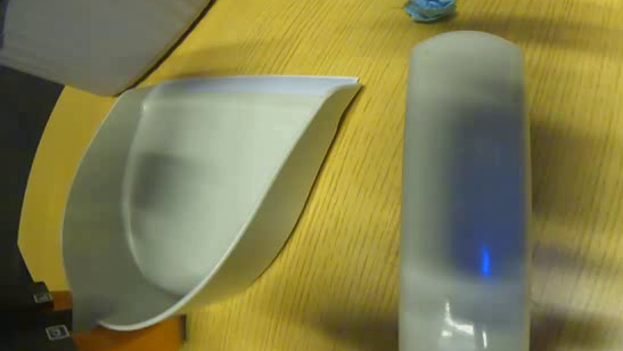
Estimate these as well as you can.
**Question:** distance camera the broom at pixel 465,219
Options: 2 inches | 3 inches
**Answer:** 3 inches

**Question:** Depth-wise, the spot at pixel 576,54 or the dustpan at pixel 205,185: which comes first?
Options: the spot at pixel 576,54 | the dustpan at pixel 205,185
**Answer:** the spot at pixel 576,54

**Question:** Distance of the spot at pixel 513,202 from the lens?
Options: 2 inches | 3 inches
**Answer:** 3 inches

